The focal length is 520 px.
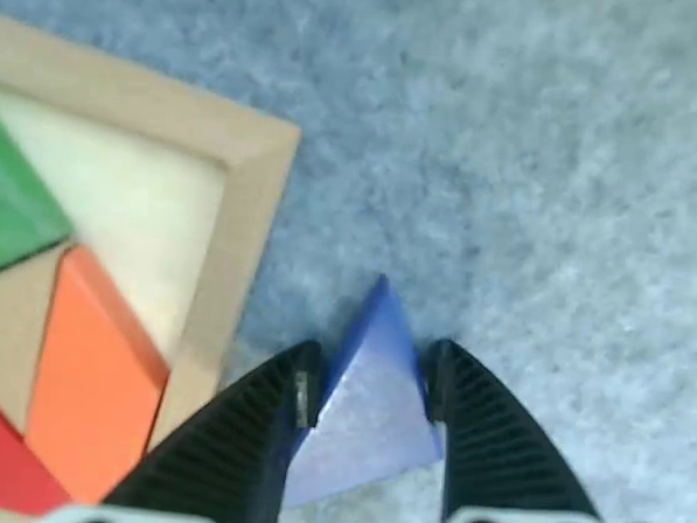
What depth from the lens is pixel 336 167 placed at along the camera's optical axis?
103 millimetres

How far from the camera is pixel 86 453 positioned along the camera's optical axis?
0.400 feet

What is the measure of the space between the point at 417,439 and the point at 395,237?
4.5 cm

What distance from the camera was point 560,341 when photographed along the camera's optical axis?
0.12m

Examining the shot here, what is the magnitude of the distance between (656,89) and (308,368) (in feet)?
0.28

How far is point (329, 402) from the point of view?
112mm

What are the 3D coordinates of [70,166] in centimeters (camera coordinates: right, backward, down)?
(-5.3, -10.2, -1.8)

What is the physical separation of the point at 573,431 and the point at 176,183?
4.19 inches

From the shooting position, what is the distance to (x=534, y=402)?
0.404 feet

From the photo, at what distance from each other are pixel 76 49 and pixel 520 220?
0.284 ft

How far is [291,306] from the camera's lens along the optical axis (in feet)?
0.38

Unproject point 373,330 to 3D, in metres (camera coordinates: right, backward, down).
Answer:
(0.005, -0.106, 0.014)

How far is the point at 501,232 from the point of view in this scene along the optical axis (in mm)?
108

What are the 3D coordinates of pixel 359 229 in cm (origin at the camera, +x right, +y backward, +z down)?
(0.2, -10.8, -0.7)

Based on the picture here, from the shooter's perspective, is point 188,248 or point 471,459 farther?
point 188,248

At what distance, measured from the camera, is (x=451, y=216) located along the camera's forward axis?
10.6cm

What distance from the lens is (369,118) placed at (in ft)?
0.33

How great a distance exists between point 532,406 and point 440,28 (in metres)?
0.09

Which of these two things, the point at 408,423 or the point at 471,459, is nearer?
the point at 471,459

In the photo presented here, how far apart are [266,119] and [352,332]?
4.7 cm

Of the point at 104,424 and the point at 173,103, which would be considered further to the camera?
the point at 104,424
